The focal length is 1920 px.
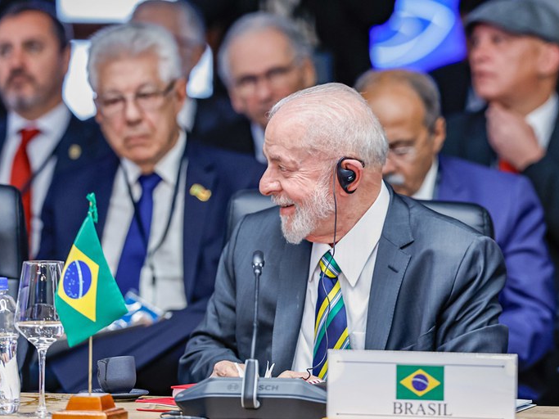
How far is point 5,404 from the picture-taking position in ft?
13.6

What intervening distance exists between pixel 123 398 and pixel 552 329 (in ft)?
12.2

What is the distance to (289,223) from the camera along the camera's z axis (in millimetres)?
5113

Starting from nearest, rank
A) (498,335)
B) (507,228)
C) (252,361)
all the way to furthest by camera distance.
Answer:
(252,361)
(498,335)
(507,228)

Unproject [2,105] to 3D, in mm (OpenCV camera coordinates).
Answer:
(-1346, -508, 9318)

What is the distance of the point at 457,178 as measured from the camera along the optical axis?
836 cm

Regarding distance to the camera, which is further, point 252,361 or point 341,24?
point 341,24

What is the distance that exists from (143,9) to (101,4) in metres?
0.21

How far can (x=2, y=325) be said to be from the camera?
14.2 ft

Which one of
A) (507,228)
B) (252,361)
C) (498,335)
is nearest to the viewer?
(252,361)

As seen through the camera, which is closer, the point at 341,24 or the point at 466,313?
the point at 466,313

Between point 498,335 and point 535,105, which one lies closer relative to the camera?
point 498,335

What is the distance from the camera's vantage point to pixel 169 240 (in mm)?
8546

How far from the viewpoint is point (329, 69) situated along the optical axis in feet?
29.2

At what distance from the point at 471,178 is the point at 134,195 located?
1578 millimetres

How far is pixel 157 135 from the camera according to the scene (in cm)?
894

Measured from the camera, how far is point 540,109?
8604 millimetres

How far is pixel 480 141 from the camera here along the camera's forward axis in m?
8.72

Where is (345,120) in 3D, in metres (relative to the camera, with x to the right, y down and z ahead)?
(0.18, -0.23, 5.06)

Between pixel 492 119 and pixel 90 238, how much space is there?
15.9 feet

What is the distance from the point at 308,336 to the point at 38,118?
4.44 m

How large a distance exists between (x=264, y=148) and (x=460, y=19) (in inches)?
147

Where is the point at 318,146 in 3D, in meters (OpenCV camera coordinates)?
(0.10, -0.17, 5.04)
